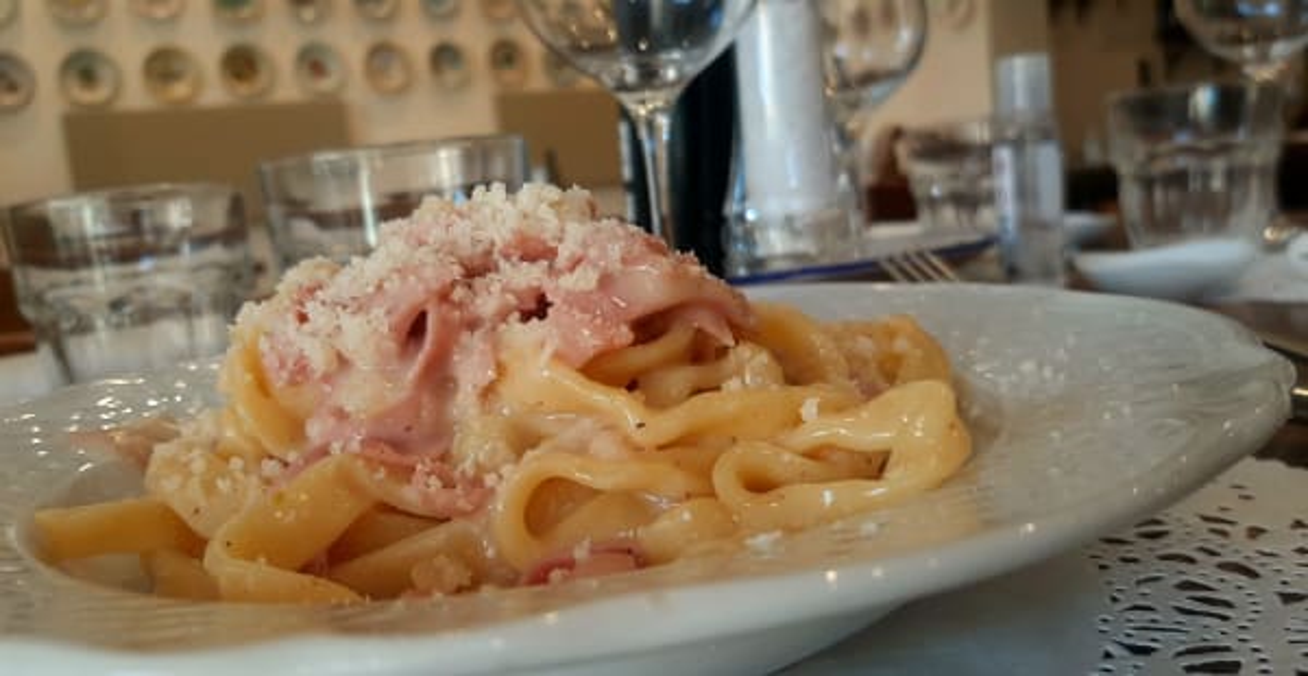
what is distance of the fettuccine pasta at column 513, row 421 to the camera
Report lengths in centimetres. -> 33.9 cm
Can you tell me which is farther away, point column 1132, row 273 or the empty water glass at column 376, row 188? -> The empty water glass at column 376, row 188
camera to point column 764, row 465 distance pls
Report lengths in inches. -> 13.1 in
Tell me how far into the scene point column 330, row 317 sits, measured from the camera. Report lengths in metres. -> 0.343 m
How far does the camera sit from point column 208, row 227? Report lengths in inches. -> 21.5 in
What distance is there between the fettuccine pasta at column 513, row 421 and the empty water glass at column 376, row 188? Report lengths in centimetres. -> 22.9 cm
